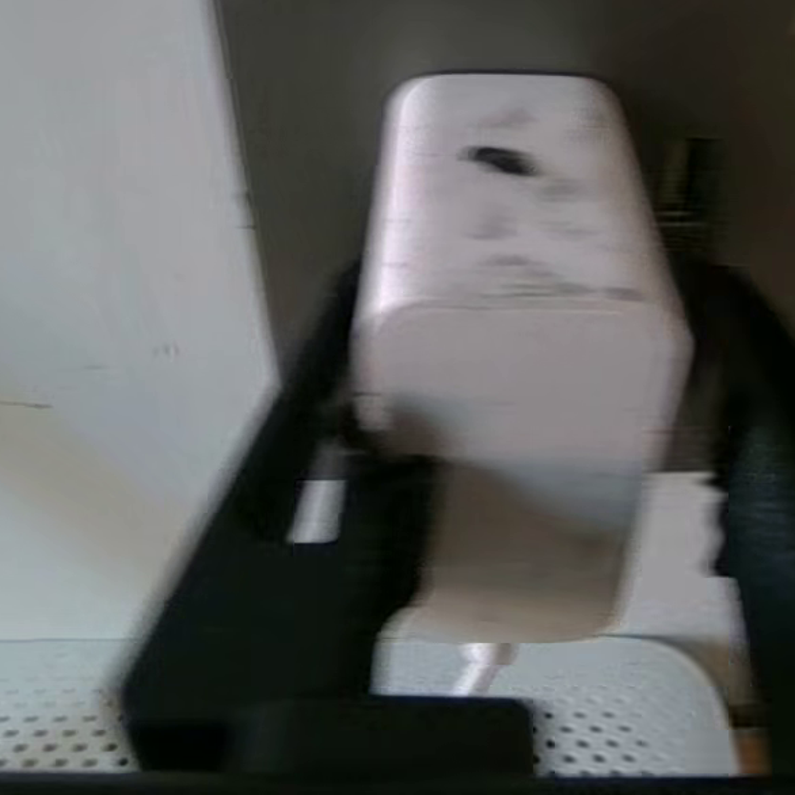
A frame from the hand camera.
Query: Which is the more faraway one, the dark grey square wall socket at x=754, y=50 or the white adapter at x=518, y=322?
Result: dark grey square wall socket
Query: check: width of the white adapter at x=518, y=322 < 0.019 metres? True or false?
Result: False
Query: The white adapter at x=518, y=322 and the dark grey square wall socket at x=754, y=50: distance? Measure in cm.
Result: 5.2
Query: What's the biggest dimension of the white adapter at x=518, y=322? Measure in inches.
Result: 2.8
